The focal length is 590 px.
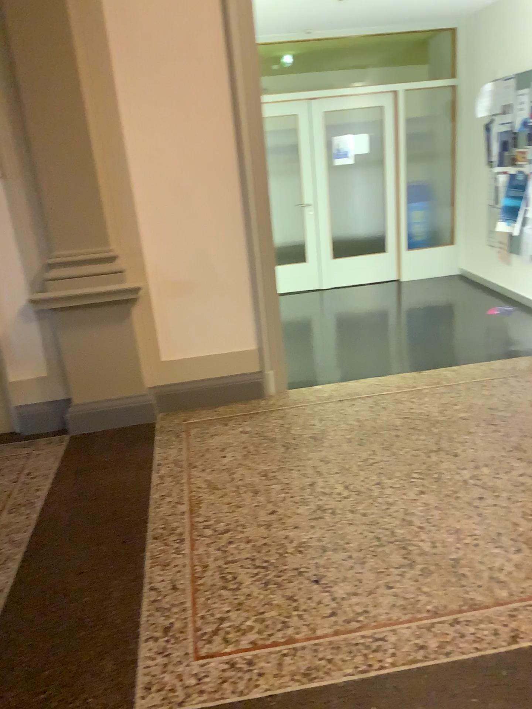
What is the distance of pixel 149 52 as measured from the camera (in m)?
3.32

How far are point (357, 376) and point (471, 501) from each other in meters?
1.72

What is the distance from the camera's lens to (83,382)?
3.72 metres

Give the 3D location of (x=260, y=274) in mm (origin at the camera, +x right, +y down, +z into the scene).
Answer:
(-28, -471, 3807)

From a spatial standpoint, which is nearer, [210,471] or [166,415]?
[210,471]

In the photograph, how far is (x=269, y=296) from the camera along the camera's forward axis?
388 centimetres

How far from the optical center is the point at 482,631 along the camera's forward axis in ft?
6.31

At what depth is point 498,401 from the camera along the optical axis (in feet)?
11.6

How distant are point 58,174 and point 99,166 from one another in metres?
0.24

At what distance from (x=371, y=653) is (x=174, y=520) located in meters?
1.12

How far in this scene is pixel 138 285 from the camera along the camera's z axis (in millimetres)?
3699

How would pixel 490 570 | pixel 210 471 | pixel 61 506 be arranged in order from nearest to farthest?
pixel 490 570 < pixel 61 506 < pixel 210 471

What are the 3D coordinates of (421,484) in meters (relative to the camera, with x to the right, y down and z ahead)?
(0.74, 0.65, 2.78)

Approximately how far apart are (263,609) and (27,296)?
243 cm

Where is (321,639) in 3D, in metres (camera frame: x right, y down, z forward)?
(0.19, 0.97, 1.95)

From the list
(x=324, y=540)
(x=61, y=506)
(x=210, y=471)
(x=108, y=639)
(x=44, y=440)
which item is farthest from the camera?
(x=44, y=440)

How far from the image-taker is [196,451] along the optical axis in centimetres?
332

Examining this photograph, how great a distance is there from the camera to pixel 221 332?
388 centimetres

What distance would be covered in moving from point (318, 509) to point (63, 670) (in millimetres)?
1216

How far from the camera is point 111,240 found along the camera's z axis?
3582 millimetres

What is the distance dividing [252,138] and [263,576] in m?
2.48

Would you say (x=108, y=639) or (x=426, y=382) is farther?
(x=426, y=382)

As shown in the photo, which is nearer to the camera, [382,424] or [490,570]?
[490,570]
